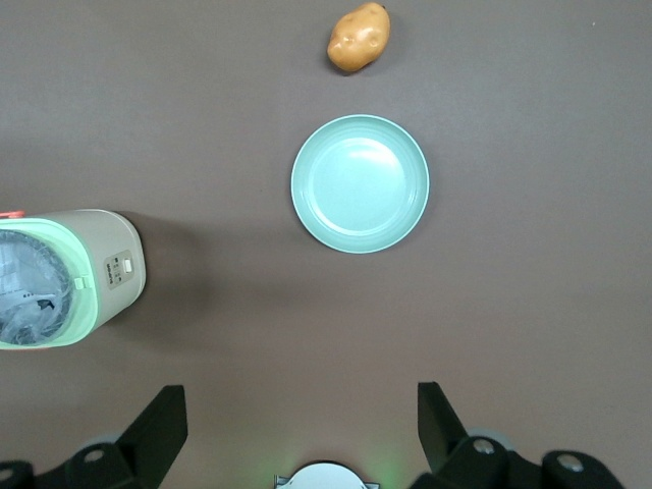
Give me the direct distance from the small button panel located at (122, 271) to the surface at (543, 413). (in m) Going straight from the small button panel located at (122, 271) to the surface at (543, 413) covers 0.694 m.
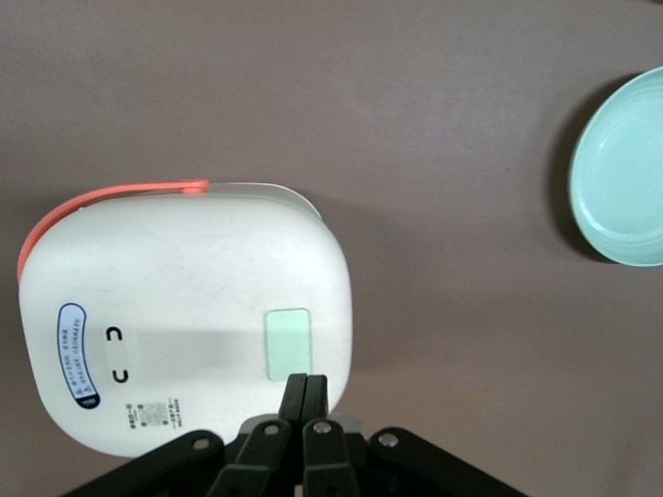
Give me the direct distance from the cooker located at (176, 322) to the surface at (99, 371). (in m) Going straight from the cooker located at (176, 322) to the surface at (99, 371) covers 0.052 m.
